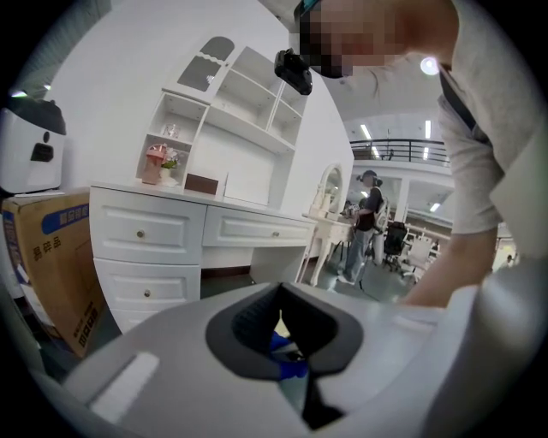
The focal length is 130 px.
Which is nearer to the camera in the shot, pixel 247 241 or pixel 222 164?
pixel 247 241

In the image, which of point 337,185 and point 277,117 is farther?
point 337,185

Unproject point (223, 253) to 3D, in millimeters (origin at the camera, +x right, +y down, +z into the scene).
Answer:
(-482, 310, 1067)

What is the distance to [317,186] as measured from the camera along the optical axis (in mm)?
1633

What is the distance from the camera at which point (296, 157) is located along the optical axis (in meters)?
1.008

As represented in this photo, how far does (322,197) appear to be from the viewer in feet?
5.508

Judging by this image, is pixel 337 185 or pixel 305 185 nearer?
pixel 305 185

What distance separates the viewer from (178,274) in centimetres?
36.3

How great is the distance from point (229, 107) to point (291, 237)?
3.571ft

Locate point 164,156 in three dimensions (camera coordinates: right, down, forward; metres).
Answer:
(-0.519, -0.288, 0.443)

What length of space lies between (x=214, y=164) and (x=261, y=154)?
432 millimetres

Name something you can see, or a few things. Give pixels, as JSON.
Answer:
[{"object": "blue cloth", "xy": [289, 370]}]

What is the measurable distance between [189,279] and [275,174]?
1.031 meters

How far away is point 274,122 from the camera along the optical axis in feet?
3.450

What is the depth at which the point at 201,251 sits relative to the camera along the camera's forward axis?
40.4cm

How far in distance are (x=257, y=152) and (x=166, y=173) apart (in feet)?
2.449

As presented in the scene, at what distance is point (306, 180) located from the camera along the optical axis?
148.0cm

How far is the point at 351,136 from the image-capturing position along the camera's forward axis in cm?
443.4
